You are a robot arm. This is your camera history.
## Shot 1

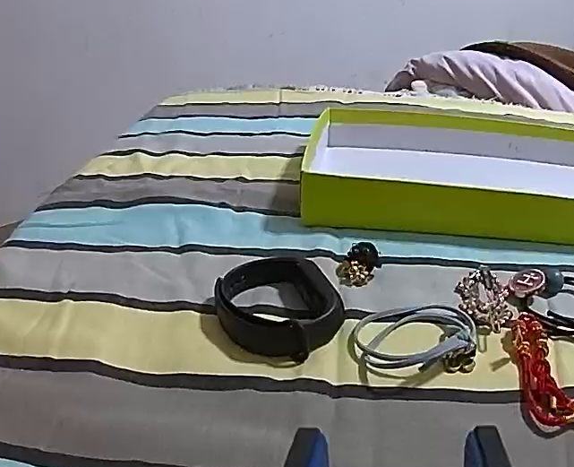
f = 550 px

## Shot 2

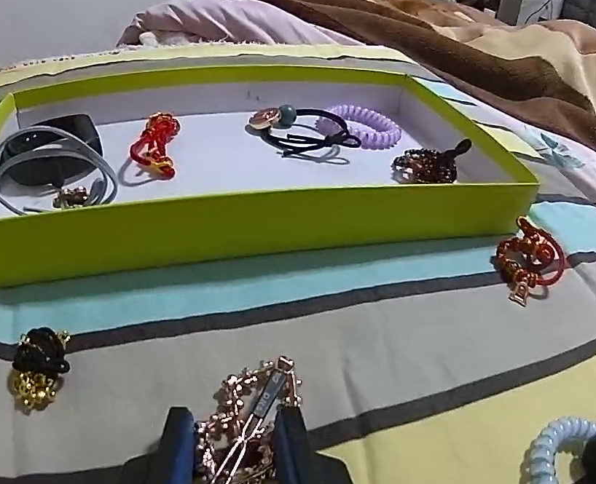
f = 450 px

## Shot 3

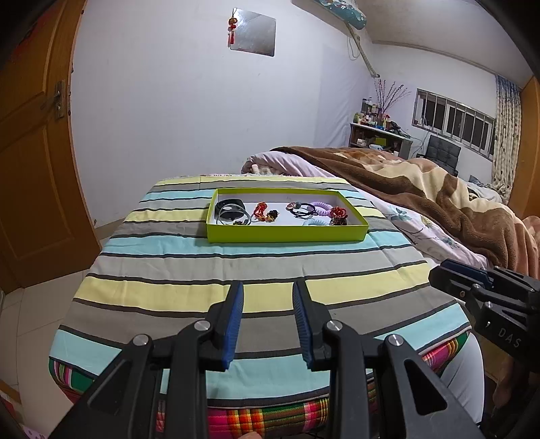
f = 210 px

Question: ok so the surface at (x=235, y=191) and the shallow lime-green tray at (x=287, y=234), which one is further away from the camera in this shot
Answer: The surface at (x=235, y=191), I'd say.

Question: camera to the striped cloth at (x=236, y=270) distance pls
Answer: Estimated at 280 millimetres.

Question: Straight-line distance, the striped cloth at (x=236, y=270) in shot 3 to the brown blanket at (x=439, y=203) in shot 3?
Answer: About 903 millimetres.

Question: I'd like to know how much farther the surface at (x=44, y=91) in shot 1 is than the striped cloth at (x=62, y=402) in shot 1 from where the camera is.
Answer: Something like 1059 millimetres.

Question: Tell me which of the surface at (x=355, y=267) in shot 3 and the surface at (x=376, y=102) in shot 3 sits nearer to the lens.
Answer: The surface at (x=355, y=267) in shot 3 sits closer.

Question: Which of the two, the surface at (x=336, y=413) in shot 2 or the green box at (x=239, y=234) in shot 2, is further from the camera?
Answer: That would be the green box at (x=239, y=234) in shot 2.

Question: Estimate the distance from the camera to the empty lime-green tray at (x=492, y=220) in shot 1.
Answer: The depth is 314 millimetres.

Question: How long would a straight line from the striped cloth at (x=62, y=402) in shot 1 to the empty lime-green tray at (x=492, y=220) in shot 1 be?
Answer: About 254 millimetres.

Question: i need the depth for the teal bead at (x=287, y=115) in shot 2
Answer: Close to 277 millimetres.

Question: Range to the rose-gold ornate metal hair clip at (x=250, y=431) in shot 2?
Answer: Its depth is about 121 millimetres.

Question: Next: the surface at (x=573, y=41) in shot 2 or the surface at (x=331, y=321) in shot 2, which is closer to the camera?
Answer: The surface at (x=331, y=321) in shot 2 is the nearer one.

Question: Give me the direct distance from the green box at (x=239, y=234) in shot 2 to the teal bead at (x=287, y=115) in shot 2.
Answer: Roughly 132 millimetres.

